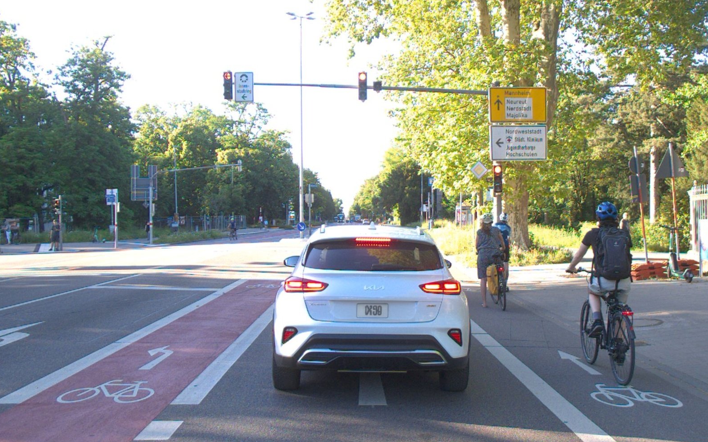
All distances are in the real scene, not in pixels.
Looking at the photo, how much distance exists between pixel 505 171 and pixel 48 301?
14.2m

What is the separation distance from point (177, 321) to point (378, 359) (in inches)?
240

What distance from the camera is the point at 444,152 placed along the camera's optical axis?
78.7 feet

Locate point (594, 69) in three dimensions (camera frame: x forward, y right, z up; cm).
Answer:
(2488, 838, 504)

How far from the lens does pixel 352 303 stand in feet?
20.0

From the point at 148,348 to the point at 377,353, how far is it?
13.0 ft

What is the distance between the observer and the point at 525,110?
72.8 feet

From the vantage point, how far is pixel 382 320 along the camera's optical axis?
605 cm

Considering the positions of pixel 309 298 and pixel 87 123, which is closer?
pixel 309 298

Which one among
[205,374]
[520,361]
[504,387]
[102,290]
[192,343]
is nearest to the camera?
[504,387]

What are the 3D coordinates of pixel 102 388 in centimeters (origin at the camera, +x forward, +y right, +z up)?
(680, -232, -148)

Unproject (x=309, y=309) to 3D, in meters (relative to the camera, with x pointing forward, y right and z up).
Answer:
(6.16, -0.37, -0.71)

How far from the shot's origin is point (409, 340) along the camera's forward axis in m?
6.08

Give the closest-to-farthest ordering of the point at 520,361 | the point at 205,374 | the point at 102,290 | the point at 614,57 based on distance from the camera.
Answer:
the point at 205,374
the point at 520,361
the point at 102,290
the point at 614,57

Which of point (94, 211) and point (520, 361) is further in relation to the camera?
point (94, 211)

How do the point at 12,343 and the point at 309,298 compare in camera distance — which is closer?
the point at 309,298

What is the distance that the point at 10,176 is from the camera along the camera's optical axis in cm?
6037

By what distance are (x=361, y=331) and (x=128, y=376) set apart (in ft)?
8.69

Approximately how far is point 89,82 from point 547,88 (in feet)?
161

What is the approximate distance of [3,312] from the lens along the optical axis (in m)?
12.2

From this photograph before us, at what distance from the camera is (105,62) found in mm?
62157

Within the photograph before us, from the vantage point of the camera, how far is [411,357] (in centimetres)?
600

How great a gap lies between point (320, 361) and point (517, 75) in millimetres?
21351
